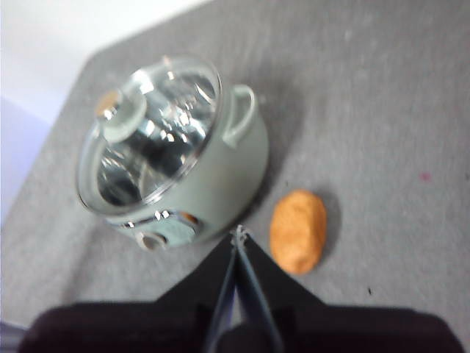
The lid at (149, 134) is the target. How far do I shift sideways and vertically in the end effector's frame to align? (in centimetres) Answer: left: 13.9, then down: 5.2
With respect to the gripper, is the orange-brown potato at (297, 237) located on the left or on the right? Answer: right
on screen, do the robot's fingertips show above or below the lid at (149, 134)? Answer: below
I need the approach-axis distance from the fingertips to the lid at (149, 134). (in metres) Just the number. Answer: 0.381
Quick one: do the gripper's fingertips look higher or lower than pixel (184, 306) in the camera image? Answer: higher
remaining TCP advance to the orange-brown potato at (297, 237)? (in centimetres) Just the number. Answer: 18.5
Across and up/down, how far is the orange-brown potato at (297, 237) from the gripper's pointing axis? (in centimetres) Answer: right: 6.0, then down: 11.3
